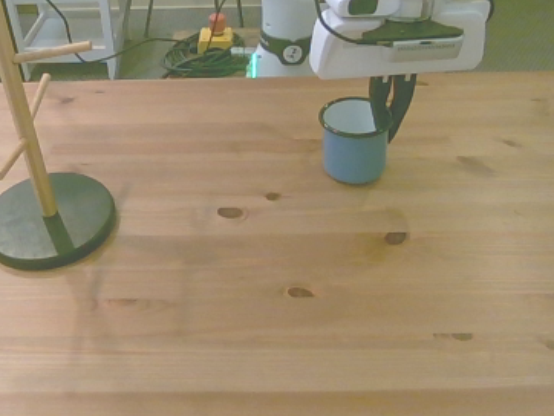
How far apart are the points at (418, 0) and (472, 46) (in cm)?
11.1
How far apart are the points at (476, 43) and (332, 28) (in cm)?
17.5
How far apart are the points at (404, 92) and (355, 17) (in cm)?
13.2
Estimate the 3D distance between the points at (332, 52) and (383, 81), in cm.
8.0
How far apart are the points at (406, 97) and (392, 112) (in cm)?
2.5
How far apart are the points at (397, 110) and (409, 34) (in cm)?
10.1
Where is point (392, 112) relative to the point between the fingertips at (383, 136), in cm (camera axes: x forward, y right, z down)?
-2.9, 0.2, -3.1
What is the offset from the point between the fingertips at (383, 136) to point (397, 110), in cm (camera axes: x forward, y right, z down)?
-3.1, 0.7, -3.2
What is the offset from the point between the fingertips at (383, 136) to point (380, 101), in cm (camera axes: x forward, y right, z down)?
-3.9, -1.6, -4.3
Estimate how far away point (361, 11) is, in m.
0.628
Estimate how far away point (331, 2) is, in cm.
63.8
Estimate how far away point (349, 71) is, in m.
0.678
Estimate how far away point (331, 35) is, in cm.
64.8
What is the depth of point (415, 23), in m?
0.642
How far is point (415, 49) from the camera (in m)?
0.672
